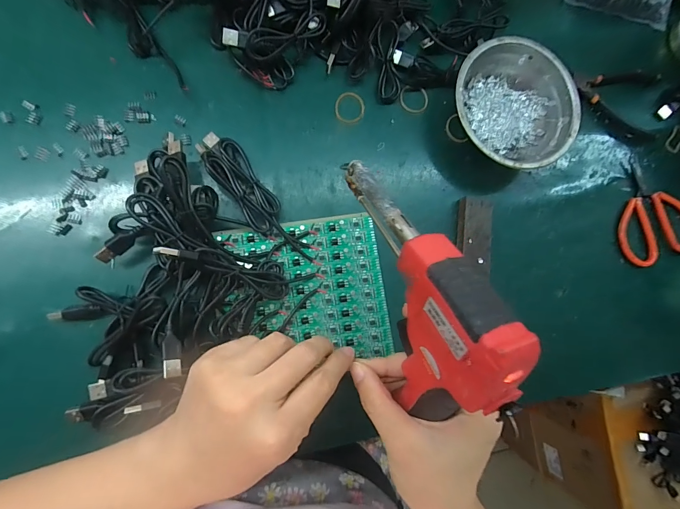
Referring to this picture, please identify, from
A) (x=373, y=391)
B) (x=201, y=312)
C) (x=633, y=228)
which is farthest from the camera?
(x=633, y=228)

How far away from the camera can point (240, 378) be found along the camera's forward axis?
0.599 feet

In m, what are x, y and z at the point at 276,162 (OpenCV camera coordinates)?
(-0.060, -0.087, 0.320)

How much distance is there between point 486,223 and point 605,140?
0.590ft

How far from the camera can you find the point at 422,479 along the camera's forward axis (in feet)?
0.67

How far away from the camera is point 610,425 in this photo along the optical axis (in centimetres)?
67.8

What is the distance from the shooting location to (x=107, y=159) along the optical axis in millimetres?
296

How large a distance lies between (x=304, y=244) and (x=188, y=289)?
0.10 meters

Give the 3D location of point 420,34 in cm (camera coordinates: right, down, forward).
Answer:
(8.4, -23.0, 35.4)

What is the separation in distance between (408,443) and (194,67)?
354mm

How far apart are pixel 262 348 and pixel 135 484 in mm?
105

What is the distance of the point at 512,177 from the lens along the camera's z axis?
359 millimetres

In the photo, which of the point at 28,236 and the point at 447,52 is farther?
the point at 447,52

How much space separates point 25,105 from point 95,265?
14.8 centimetres

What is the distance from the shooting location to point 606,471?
0.70 m

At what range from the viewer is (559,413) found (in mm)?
794

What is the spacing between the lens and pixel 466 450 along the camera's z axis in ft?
0.65

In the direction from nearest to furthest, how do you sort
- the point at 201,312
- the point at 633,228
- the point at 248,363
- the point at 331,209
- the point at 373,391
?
the point at 248,363 < the point at 373,391 < the point at 201,312 < the point at 331,209 < the point at 633,228

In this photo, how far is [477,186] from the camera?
13.94 inches

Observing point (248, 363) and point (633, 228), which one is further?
point (633, 228)

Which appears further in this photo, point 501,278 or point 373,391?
point 501,278

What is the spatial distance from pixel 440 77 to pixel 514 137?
9.8 cm

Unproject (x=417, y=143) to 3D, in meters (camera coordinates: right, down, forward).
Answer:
(0.079, -0.113, 0.346)
